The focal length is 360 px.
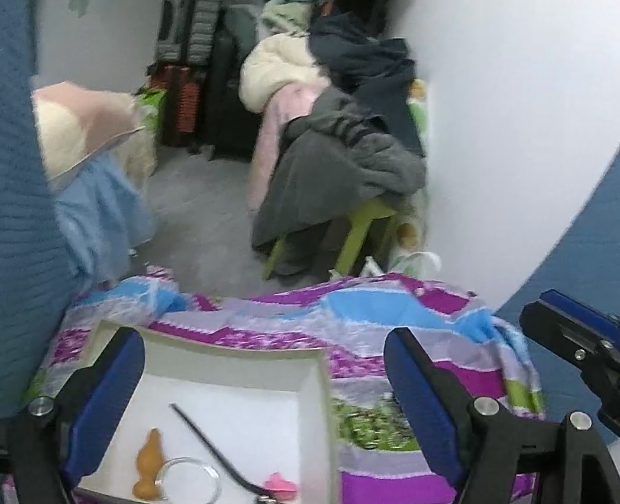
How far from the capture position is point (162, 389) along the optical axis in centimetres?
39.7

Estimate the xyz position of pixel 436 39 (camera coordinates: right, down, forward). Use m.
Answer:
(0.464, -0.721, 1.063)

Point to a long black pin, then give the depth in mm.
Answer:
(212, 450), 357 mm

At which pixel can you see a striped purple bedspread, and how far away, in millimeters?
(389, 480), 387 millimeters

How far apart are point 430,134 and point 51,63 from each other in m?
2.337

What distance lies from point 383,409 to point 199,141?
1596mm

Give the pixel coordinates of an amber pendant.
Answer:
(148, 464)

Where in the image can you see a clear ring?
[191, 482]

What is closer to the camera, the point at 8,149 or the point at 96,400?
the point at 96,400

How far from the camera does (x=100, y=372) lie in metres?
0.082

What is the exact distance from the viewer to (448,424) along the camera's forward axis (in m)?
0.075

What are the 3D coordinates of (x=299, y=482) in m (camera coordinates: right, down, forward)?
(-0.004, 0.263, 0.357)

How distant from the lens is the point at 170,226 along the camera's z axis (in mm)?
1280

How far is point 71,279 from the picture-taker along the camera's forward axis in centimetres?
42.1

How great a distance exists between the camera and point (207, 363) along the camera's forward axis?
0.379 m

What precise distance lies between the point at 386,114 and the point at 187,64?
98.1 cm

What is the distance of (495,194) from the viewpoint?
79.5 cm

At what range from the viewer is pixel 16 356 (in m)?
0.282

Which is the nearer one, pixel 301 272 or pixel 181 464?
pixel 181 464

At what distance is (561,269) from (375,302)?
1.131 feet

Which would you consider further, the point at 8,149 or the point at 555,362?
the point at 555,362

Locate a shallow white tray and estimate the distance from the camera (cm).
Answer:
(235, 362), 37.6 cm
